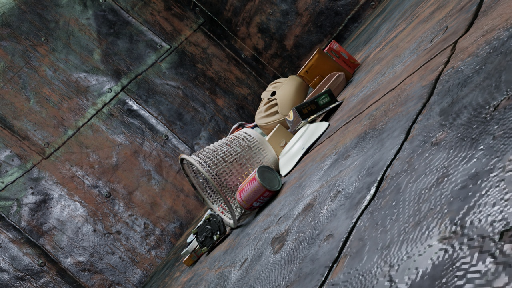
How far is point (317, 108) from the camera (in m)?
0.914
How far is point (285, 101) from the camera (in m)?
1.083
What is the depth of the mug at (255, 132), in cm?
117.6
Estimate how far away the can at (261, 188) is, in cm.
79.9
